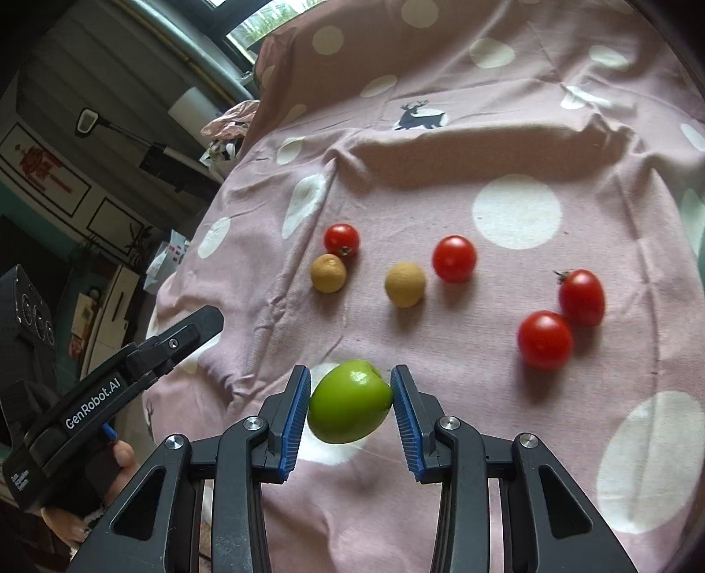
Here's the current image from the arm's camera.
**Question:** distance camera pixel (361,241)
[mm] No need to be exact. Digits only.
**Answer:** 211

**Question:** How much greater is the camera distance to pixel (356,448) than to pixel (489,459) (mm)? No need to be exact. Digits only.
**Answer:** 77

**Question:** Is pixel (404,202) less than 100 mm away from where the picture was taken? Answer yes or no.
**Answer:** No

